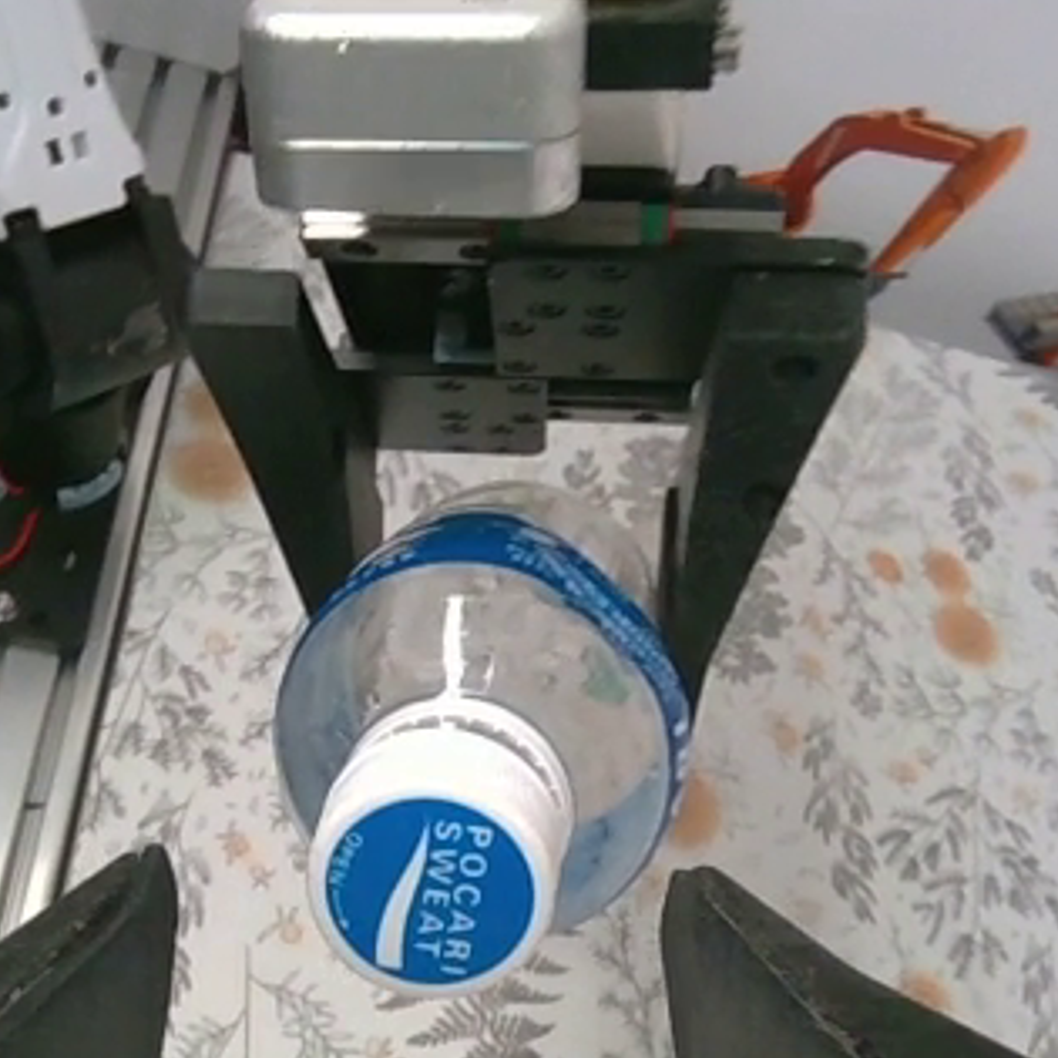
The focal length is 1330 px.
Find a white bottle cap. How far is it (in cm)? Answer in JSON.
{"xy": [445, 827], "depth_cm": 15.1}
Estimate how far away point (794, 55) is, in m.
0.746
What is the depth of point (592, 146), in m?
0.206
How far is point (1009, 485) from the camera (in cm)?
78.0
